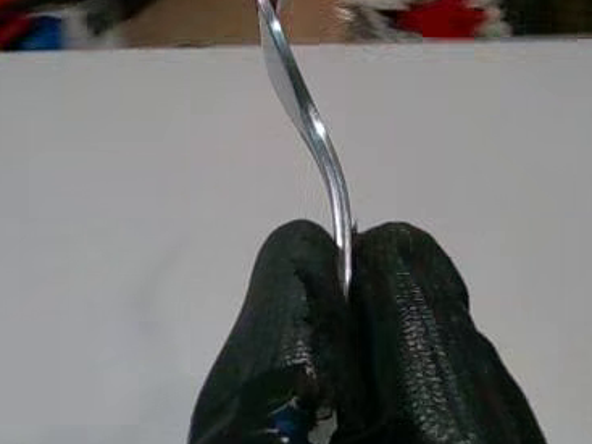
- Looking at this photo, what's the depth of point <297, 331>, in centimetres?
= 6.9
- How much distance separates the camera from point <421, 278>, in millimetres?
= 79
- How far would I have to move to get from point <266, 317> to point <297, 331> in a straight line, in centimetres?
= 0.4
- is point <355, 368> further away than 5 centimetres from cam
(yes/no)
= yes
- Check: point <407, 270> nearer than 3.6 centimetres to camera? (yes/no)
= no
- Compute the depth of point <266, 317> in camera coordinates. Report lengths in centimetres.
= 7.2
